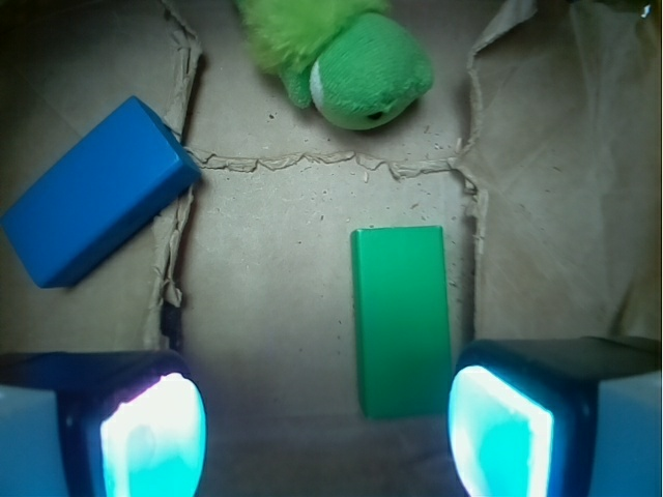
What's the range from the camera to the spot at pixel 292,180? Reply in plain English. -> 132 mm.
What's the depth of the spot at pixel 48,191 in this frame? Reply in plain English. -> It's 110 mm away.
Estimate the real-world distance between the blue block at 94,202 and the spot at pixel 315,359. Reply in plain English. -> About 94 mm apart.
